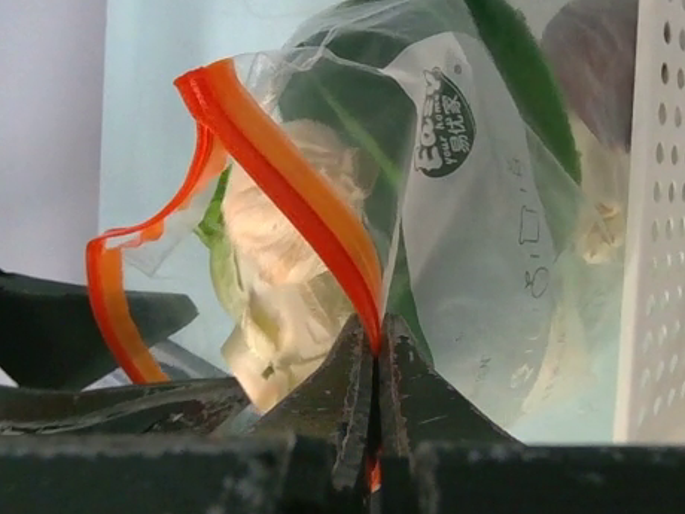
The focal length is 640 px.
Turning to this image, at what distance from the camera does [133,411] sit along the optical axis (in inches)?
8.95

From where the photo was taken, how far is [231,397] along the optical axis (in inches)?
9.83

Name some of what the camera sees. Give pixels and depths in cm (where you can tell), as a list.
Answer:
- dark brownish ball [593,37]
- red-orange zipper [280,181]: 12.6 cm

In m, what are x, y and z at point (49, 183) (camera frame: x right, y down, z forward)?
(-0.322, -0.081, 0.725)

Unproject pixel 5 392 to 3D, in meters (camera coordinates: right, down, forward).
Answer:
(-0.102, 0.041, 0.201)

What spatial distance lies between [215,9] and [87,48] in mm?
240

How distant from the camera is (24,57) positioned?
2.225 ft

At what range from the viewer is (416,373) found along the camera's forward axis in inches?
4.09

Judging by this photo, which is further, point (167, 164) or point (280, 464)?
point (167, 164)

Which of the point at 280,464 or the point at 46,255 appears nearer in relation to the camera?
the point at 280,464

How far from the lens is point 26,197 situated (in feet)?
2.34

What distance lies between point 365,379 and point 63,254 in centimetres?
72.7

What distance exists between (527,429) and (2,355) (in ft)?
0.89

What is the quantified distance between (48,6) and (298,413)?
2.367 feet

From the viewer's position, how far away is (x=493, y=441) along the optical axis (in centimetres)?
7.8

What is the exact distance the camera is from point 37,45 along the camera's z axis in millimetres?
684

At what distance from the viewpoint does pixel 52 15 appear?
0.69 m

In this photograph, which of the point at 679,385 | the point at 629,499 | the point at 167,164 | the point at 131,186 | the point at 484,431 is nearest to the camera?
the point at 629,499
